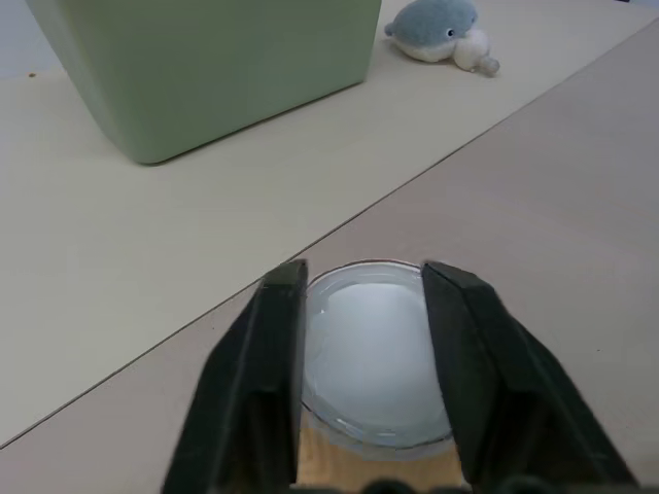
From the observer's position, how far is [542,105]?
0.362 metres

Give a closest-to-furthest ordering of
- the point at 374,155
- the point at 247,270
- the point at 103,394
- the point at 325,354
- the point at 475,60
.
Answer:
the point at 325,354 < the point at 103,394 < the point at 247,270 < the point at 374,155 < the point at 475,60

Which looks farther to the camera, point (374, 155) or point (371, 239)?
point (374, 155)

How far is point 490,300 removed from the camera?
76 mm

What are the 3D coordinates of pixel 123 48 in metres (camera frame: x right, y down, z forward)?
(-0.120, -0.116, 0.233)

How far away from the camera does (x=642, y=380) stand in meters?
0.173

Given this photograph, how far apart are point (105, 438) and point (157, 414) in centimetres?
2.0

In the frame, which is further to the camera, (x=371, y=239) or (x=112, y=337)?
(x=371, y=239)

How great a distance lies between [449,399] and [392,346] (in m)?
0.021

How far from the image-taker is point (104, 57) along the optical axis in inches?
9.04

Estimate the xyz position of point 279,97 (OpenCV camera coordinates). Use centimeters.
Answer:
(-4.2, -12.4, 33.0)

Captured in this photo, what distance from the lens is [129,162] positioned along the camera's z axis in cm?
29.9

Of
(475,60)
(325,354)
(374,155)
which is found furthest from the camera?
(475,60)

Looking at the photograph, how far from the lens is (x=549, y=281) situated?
0.213 m

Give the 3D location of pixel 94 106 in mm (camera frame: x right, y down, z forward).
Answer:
(-159, -96, 270)

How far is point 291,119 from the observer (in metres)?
0.342

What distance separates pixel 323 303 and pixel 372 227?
0.477 feet

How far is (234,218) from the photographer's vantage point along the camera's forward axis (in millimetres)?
253

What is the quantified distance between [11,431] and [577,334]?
9.66 inches

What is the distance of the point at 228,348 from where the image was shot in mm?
70

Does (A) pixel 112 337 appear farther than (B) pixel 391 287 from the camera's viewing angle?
Yes

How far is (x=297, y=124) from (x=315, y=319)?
0.264m

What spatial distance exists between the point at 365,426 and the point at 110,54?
248 mm
